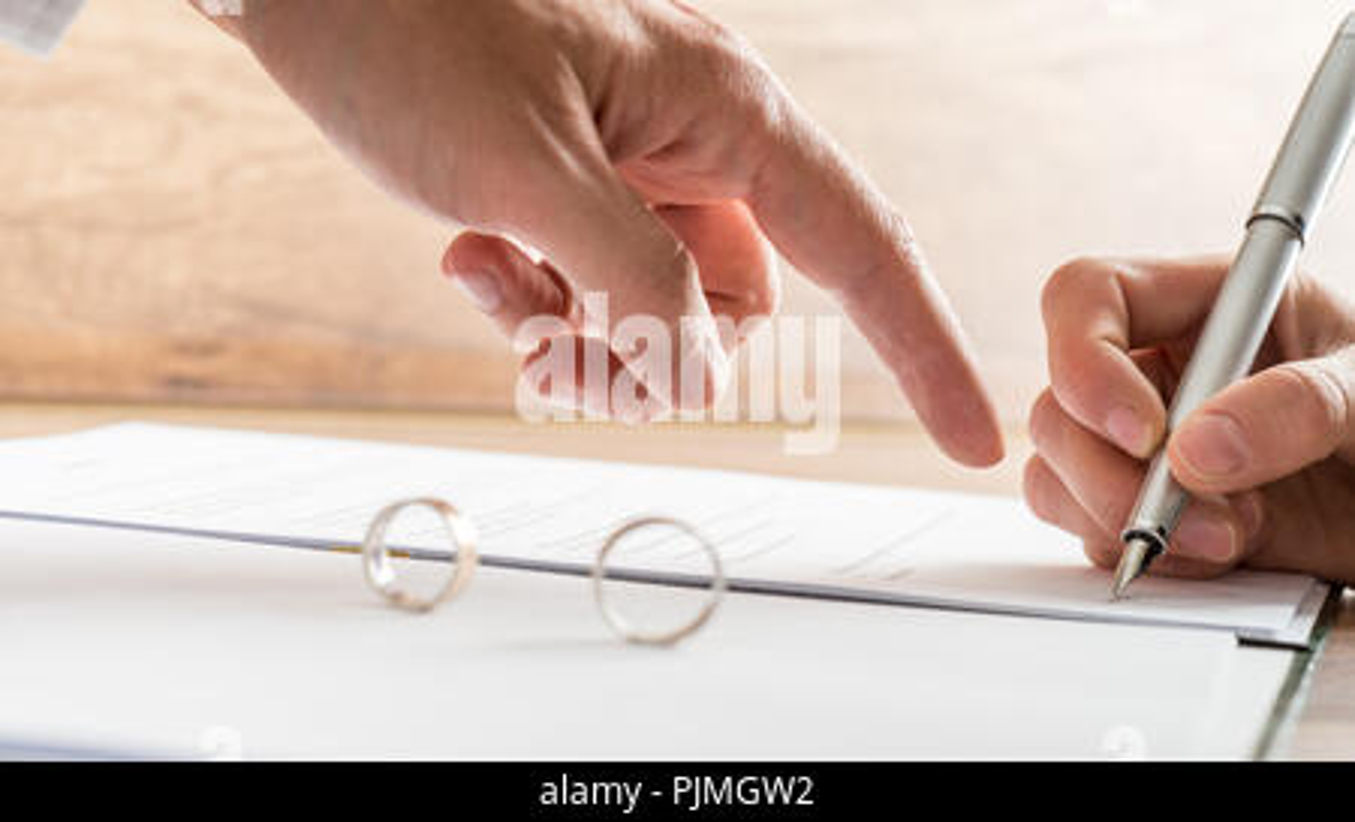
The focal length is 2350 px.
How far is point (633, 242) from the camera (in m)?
0.421
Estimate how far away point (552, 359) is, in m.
0.535
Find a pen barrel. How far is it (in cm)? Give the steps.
Pixel: (1221, 359)
Endpoints: (1139, 534), (1281, 221)
Size in pixels = √((1281 - 1139)² + (534 - 221)²) = 344 px
Physical size ≈ 6.2 cm
Distance = focal length × physical size / size in pixels = 2350 × 6.2 / 344 = 42.4 cm
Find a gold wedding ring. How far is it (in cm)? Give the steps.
Pixel: (657, 633)
Endpoints: (594, 588), (727, 582)
Size in pixels = √((727 - 594)² + (588 - 582)²) = 133 px
Physical size ≈ 2.0 cm
Distance = focal length × physical size / size in pixels = 2350 × 2.0 / 133 = 35.3 cm
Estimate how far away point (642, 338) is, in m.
0.442
